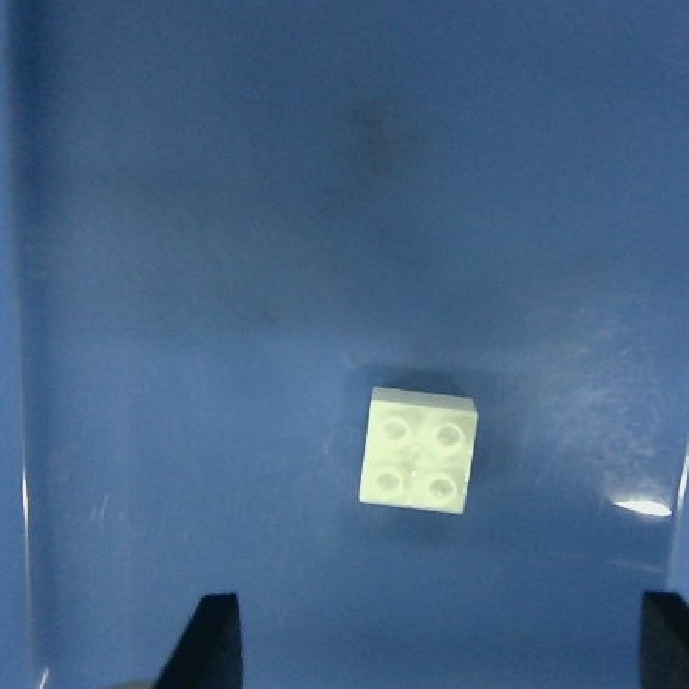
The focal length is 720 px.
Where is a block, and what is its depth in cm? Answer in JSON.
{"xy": [420, 433], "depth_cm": 21.3}
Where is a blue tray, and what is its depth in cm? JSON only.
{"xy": [201, 209], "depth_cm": 22.3}
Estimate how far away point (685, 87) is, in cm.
21.1
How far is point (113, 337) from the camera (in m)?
0.231
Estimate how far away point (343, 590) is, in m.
0.245
